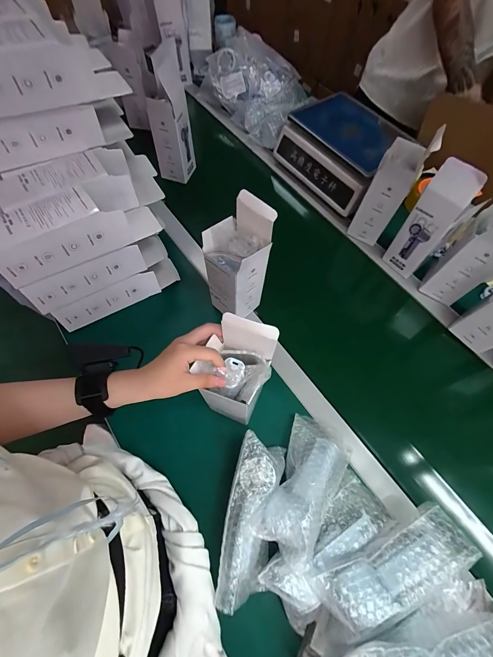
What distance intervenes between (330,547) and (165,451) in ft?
0.948

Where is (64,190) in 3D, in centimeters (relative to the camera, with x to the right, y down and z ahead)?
(-27.8, -21.0, 45.3)

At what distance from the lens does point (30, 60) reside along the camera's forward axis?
379mm

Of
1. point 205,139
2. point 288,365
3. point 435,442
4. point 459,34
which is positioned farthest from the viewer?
point 205,139

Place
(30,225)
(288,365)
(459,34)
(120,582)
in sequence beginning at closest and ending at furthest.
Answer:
(120,582) < (30,225) < (288,365) < (459,34)

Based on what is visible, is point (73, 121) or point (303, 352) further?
point (303, 352)

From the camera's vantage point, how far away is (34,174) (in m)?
0.472

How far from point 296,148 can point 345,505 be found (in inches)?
30.21

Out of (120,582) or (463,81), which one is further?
(463,81)

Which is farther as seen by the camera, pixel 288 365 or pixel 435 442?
pixel 435 442

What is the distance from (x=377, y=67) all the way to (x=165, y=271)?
32.48 inches

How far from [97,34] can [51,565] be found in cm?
111.1

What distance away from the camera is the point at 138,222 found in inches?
20.54

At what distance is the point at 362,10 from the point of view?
1.157m

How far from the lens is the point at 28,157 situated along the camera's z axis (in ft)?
1.528

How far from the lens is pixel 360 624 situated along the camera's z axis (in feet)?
1.125

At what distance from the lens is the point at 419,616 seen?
36.3 centimetres

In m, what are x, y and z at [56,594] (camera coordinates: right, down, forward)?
(-0.127, 0.177, 0.199)

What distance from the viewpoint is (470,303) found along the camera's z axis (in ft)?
2.140

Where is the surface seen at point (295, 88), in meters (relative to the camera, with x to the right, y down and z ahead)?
(0.137, -0.663, 0.821)

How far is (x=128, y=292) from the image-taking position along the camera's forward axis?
58.8 centimetres

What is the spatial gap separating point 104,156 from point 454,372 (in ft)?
2.776

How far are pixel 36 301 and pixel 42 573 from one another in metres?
0.414
